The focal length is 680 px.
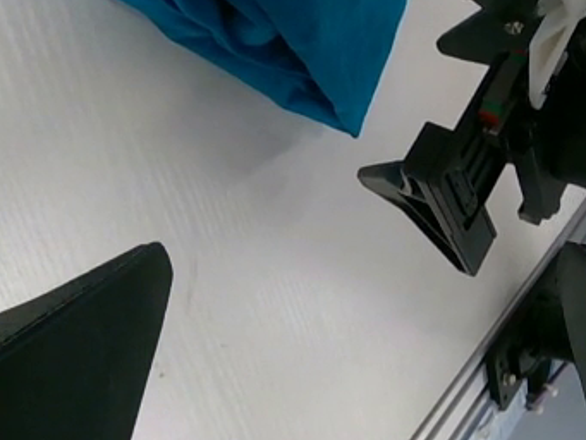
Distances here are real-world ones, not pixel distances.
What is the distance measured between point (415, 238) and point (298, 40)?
0.23 metres

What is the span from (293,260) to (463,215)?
0.478ft

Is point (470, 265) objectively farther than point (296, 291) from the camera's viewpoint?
No

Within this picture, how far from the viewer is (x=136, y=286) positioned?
136mm

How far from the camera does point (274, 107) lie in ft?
1.17

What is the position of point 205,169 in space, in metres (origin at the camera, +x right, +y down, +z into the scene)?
(-0.045, -0.024, 0.327)

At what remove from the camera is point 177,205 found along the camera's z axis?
1.046ft

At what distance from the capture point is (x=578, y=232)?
758mm

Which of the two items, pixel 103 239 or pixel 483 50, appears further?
pixel 483 50

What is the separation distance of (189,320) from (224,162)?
3.10 inches

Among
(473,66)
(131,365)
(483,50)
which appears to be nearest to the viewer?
(131,365)

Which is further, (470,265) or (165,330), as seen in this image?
(165,330)

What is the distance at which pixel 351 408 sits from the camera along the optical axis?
1.479 ft

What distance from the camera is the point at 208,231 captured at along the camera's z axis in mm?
335

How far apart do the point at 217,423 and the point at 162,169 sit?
0.459 ft

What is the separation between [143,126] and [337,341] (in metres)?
0.20

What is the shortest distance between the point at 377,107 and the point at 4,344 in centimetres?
35.2

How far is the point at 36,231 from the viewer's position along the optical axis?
0.895 ft

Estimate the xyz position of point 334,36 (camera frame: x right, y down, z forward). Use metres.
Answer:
(0.017, -0.086, 0.314)

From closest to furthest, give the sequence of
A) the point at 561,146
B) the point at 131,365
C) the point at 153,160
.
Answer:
the point at 131,365
the point at 561,146
the point at 153,160

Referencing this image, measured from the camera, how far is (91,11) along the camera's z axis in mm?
275

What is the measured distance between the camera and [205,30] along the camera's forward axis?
0.947 feet

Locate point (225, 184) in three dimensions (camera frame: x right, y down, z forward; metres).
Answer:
(-0.036, -0.017, 0.338)
